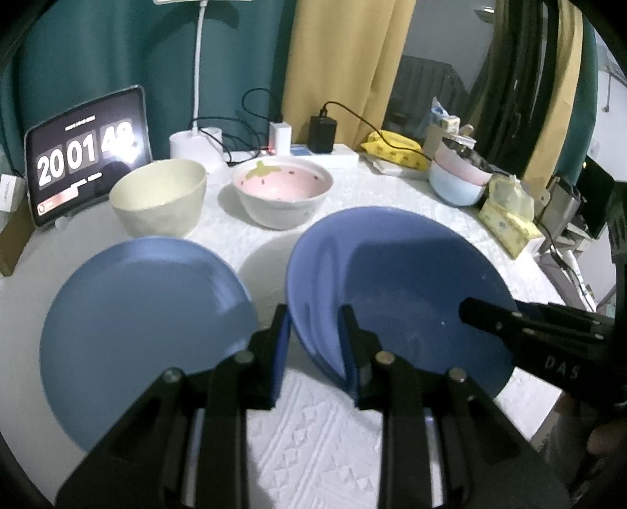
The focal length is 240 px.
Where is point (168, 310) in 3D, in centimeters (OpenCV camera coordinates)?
(-11.8, 4.7, 17.0)

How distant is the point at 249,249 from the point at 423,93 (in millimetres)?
978

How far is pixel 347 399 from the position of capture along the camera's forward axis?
0.499ft

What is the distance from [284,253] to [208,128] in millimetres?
275

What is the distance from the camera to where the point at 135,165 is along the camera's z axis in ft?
0.941

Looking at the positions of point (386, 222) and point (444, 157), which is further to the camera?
point (444, 157)

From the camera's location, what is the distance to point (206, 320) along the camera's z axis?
0.555 ft

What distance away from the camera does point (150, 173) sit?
0.244 metres

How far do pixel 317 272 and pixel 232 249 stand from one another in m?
0.127

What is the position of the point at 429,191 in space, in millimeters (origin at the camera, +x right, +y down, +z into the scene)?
(231, -122, 421)

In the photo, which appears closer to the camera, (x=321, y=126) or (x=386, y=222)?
(x=386, y=222)

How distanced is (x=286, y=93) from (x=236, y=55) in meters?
0.119

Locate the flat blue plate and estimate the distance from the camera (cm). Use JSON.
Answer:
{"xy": [144, 325], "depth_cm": 15.8}

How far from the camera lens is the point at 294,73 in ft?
1.079

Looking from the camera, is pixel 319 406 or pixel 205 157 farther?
pixel 205 157

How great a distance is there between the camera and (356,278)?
0.632 feet

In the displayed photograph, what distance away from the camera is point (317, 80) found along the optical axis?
1.138 feet

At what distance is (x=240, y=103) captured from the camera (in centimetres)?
36.1
